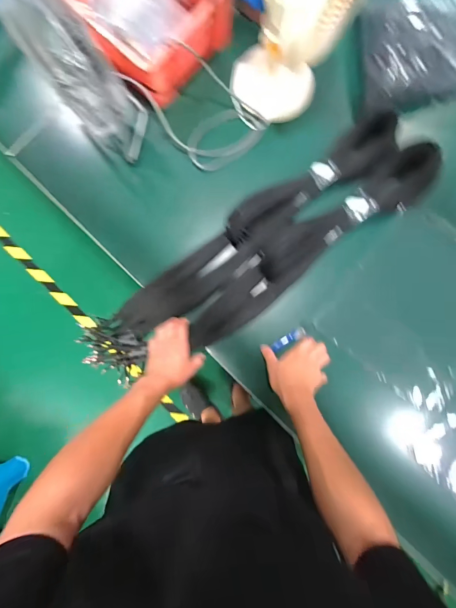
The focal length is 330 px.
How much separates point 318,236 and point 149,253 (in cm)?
44.1

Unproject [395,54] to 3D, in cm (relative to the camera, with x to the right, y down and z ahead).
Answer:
(35.1, -52.2, 68.4)

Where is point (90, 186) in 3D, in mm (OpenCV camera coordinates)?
(-342, -293, 816)

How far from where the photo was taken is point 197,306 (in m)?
0.723

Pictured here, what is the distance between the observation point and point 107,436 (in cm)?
44.9

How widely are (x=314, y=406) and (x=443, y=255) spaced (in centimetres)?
47.0

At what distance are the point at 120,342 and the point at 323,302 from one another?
491 mm

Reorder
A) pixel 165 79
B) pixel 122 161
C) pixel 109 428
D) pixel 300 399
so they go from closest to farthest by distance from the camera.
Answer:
pixel 109 428, pixel 300 399, pixel 165 79, pixel 122 161

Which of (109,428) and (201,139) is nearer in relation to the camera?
(109,428)

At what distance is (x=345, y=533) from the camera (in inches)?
16.91

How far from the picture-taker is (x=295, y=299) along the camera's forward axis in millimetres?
718

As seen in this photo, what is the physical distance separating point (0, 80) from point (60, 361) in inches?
60.52

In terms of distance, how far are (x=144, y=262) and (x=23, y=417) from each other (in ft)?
5.068

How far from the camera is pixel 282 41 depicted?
1.824ft

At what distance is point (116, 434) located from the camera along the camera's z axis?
461mm

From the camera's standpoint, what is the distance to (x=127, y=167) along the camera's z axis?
0.769m

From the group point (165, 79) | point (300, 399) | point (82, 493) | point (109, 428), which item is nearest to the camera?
point (82, 493)

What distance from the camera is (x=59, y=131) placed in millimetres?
764

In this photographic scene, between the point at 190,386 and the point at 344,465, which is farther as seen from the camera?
the point at 190,386

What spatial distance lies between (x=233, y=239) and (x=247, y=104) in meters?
0.338

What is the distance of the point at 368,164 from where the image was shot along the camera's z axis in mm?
700

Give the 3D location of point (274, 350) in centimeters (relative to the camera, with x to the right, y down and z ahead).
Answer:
(10.0, 10.0, 70.4)

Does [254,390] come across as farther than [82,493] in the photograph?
Yes
